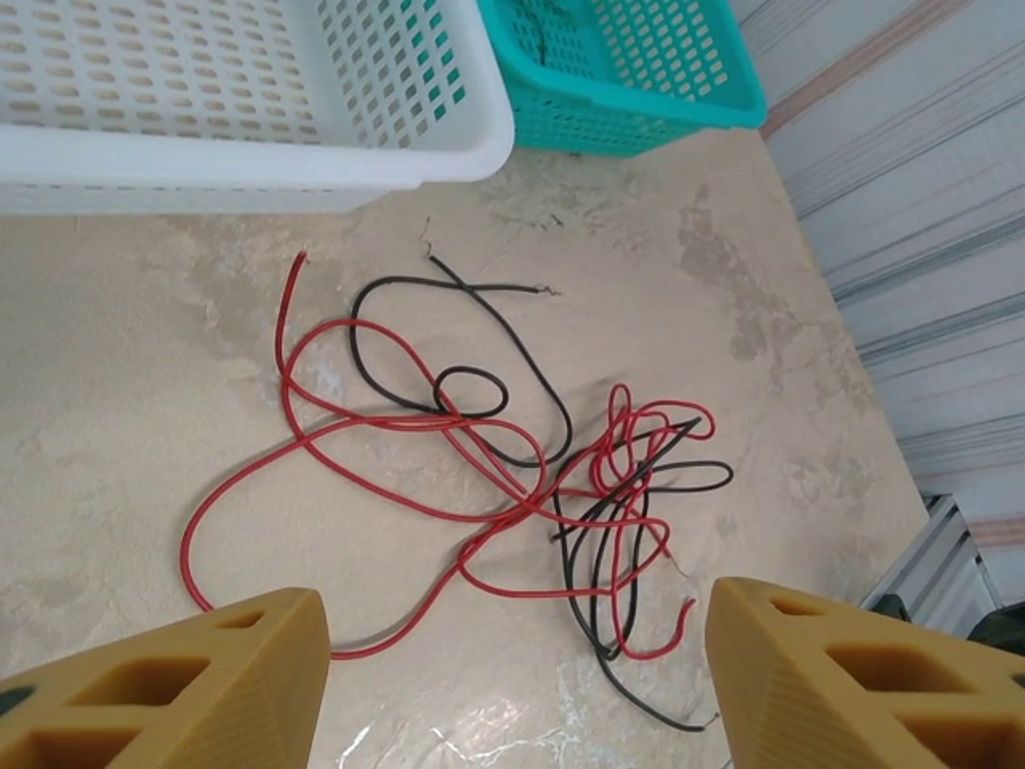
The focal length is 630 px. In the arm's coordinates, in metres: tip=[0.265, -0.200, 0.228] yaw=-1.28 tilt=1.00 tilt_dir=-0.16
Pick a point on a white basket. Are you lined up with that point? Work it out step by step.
White basket: pixel (144, 104)
Where the gripper would land if lowered straight down: (215, 628)
Gap right in the picture ~ -0.077 m
Gap up in the picture ~ 0.230 m
Picture right, in the arm's axes = (cos(yaw), sin(yaw)) = (cos(-1.28), sin(-1.28)) = (0.287, -0.958)
Picture up, in the arm's axes = (-sin(yaw), cos(yaw)) = (0.958, 0.287)
Move = gap right * picture right + gap up * picture up = -0.077 * (0.287, -0.958) + 0.230 * (0.958, 0.287) = (0.198, 0.140) m
New position = tip + move = (0.265, -0.200) + (0.198, 0.140) = (0.463, -0.060) m
Length of the move = sqrt(0.198**2 + 0.140**2) = 0.242 m
Lined up (within 0.02 m)? 0.242 >= 0.02, so no
